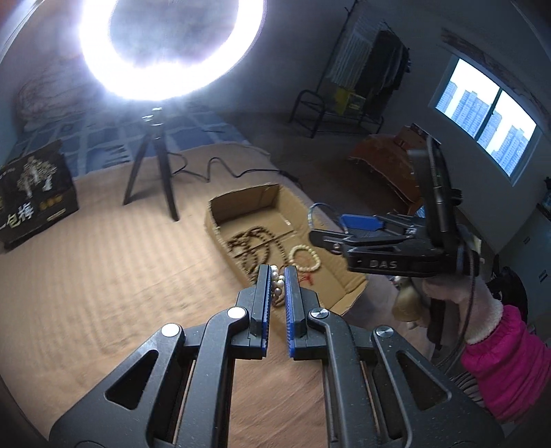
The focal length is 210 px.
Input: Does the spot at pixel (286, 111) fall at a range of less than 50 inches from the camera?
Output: No.
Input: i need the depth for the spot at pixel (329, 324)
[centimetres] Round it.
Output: Approx. 7 centimetres.
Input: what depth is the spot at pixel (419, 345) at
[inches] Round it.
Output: Approx. 12 inches.
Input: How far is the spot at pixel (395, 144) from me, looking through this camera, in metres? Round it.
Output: Approx. 1.58 metres.
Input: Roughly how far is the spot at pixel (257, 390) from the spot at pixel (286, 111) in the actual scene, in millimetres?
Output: Approx. 2315 millimetres.
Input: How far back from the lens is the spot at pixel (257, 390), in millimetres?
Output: Approx. 209 millimetres.
